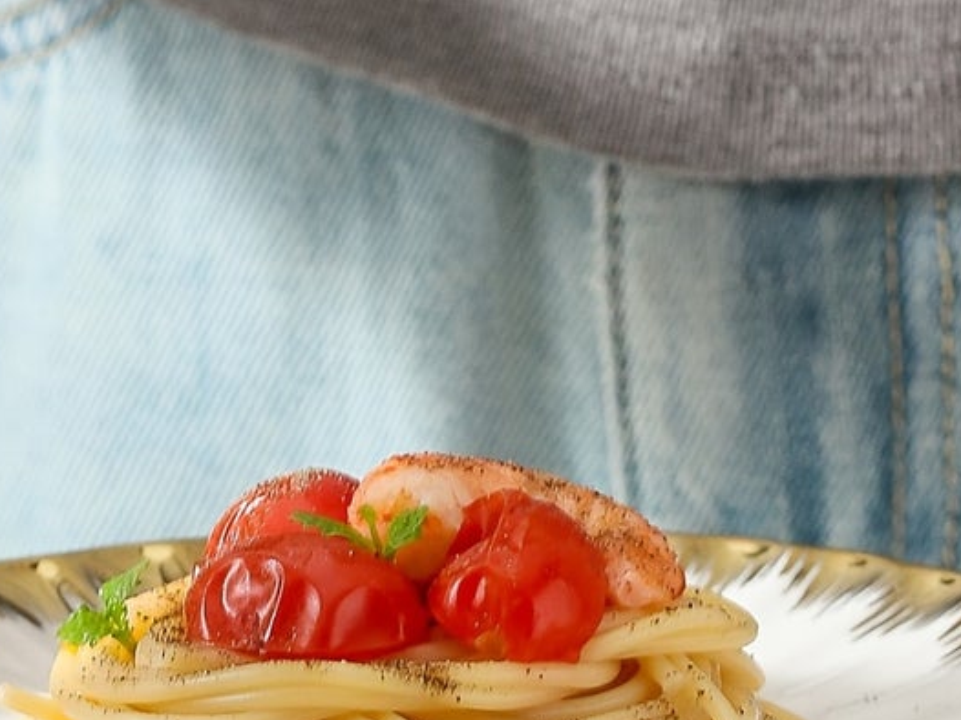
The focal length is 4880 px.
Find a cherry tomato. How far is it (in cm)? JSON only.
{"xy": [304, 600], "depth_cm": 64.7}
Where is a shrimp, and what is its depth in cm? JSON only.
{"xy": [483, 476], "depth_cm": 67.4}
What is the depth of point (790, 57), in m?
0.856
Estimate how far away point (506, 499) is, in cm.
66.5
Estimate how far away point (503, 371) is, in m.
0.919
